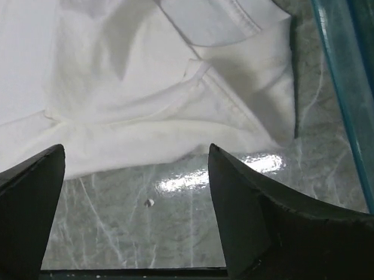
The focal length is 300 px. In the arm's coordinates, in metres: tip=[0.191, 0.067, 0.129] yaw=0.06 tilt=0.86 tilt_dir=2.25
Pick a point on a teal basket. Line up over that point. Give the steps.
Teal basket: at (340, 48)
Spot straight below the gripper: (214, 116)
Offset right in the image ≈ 0.077 m
Offset up in the image ≈ 0.050 m
Image right, in the arm's axes = (cos(yaw), sin(yaw)) = (cos(0.06), sin(0.06)) = (0.998, 0.060)
Image up, in the arm's axes = (-sin(yaw), cos(yaw)) = (-0.060, 0.998)
Move = offset right × image right + offset up × image up = 0.077 × (0.998, 0.060) + 0.050 × (-0.060, 0.998) = (0.074, 0.055) m
New position = tip + move = (0.191, 0.067) + (0.074, 0.055) = (0.265, 0.122) m
Length of the move = √(0.074² + 0.055²) = 0.092 m
Lined up before moving (within 0.02 m)? 0.092 ≥ 0.02, so no
